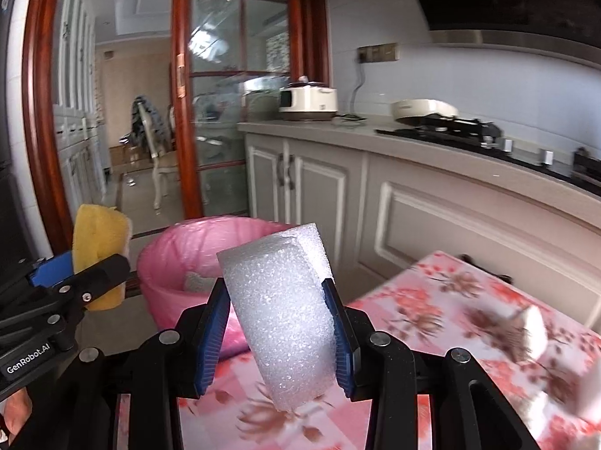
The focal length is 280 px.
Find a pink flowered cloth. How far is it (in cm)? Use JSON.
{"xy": [449, 325], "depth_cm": 30.2}
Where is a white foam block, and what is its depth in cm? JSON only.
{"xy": [285, 317], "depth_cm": 9.8}
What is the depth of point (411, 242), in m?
0.59
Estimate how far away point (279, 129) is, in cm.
95.9
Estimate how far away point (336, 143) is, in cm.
70.8
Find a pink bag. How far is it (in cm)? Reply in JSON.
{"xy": [192, 263], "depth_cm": 48.5}
